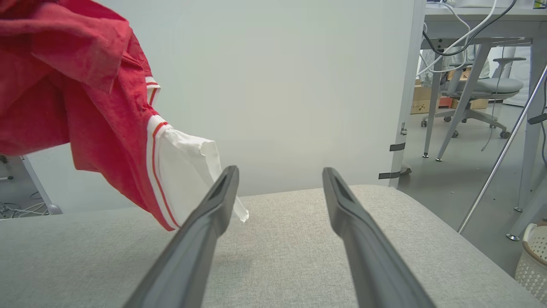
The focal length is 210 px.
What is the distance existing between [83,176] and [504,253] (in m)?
1.599

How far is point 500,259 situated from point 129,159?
1.236 meters

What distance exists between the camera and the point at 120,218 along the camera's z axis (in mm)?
411

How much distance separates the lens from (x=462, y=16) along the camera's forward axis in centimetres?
56.9

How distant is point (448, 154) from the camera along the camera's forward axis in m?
1.556

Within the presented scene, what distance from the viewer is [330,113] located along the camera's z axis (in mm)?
582

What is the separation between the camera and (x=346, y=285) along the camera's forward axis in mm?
247

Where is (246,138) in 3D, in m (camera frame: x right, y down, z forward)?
(-0.078, -0.046, 0.614)

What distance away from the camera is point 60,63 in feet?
0.472

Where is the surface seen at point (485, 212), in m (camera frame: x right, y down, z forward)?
(1.069, 0.293, 1.009)

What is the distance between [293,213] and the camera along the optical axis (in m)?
0.389

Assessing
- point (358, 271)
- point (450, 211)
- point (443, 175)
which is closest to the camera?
point (358, 271)

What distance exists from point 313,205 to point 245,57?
1.297 ft

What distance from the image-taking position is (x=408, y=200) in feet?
1.394

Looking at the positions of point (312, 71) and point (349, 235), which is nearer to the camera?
point (349, 235)

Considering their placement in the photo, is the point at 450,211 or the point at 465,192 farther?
the point at 465,192

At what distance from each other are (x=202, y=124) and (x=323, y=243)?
1.494 ft

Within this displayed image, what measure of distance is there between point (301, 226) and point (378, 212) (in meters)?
0.148

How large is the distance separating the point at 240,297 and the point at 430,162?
1.699 metres

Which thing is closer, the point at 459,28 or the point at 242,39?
the point at 242,39

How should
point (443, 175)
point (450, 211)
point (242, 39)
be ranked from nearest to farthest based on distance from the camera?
point (242, 39) < point (450, 211) < point (443, 175)

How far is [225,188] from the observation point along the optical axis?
9.3cm

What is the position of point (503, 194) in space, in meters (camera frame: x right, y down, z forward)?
(1.296, 0.226, 1.117)
